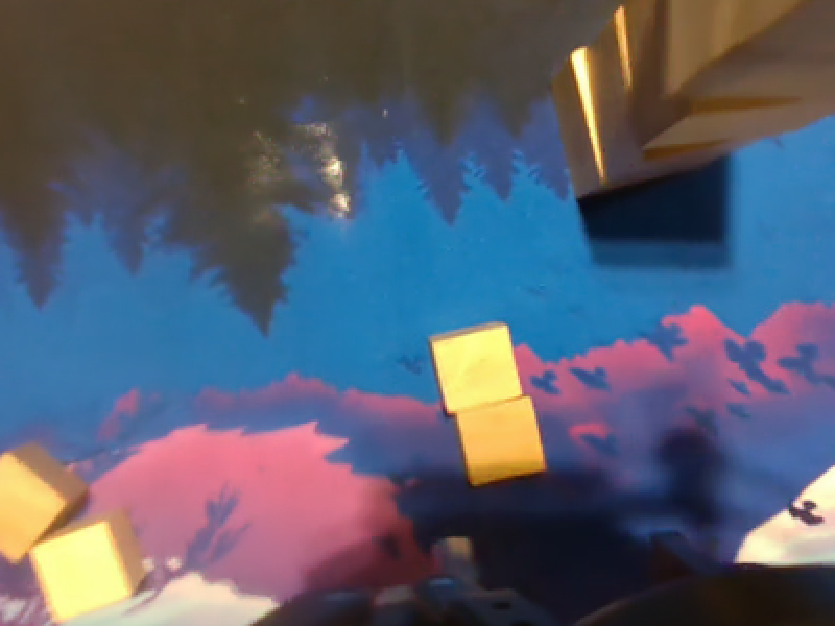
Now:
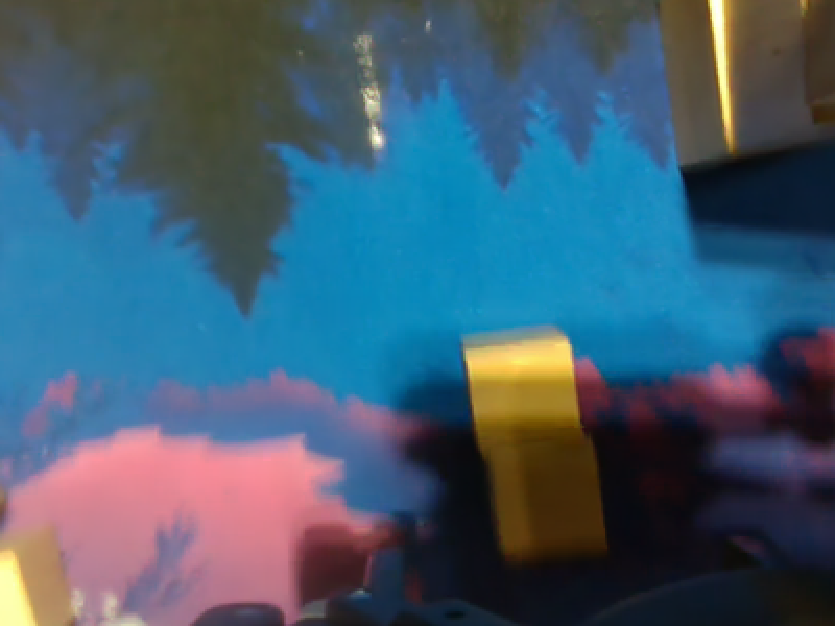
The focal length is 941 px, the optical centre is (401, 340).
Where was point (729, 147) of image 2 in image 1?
[601, 181]
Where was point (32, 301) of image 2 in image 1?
[102, 337]
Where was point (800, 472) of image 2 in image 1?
[689, 410]
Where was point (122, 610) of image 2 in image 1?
[183, 568]
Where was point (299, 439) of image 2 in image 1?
[313, 424]
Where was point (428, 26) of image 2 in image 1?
[385, 113]
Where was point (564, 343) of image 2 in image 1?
[506, 334]
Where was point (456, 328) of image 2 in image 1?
[424, 330]
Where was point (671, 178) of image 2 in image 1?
[571, 207]
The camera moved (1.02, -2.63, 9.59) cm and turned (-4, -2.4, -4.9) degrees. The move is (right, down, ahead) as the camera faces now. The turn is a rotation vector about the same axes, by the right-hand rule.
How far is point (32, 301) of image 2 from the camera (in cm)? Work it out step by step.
Same point in image 1: (102, 337)
Lens distortion: small
Corrected for the turn = (102, 337) rotated by (4, 2.4, 4.9) degrees = (148, 248)
Parallax in x = 148 - 32 = 116 px
Pixels from centre = 148 - 401 = -253 px
Depth = (focal length · move right - pixels from centre · move ahead) / parallax = (941 · 1.02 - (-253) · 9.59) / 116 = (959.82 - (-2426.27)) / 116 = 3386.09 / 116 = 29.2 cm
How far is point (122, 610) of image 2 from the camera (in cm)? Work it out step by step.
Same point in image 1: (183, 568)
Lens distortion: small
Corrected for the turn = (183, 568) rotated by (4, 2.4, 4.9) degrees = (211, 481)
Parallax in y = 481 - 610 = -129 px
Pixels from centre = 481 - 340 = 141 px
Depth = (focal length · move down - pixels from centre · move ahead) / parallax = (941 · (-2.63) - 141 · 9.59) / (-129) = (-2474.83 - 1352.19) / (-129) = -3827.02 / (-129) = 29.7 cm
